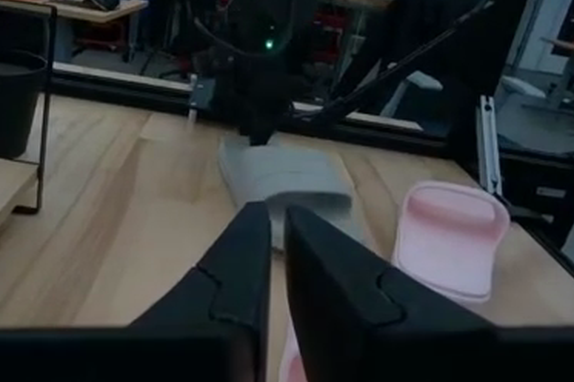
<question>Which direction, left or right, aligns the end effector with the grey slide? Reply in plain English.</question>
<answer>Right, no doubt.</answer>
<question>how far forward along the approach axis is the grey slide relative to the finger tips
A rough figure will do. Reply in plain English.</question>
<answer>Approx. 365 millimetres.</answer>
